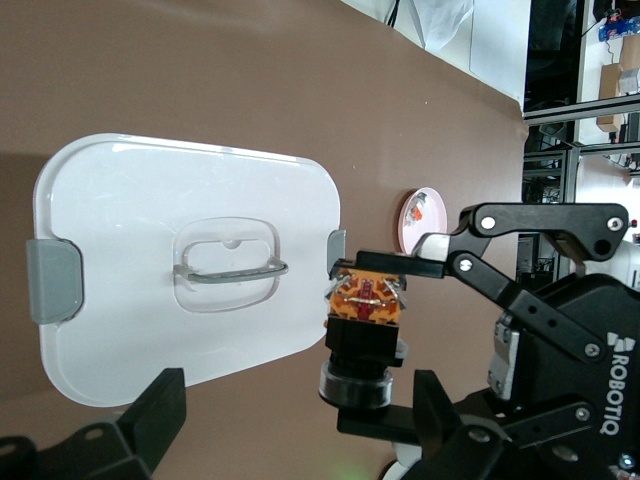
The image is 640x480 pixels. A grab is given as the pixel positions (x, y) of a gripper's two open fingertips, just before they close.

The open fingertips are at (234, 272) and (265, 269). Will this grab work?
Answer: No

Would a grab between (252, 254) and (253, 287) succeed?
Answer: Yes

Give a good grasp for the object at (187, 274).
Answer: [[234, 287], [235, 258]]

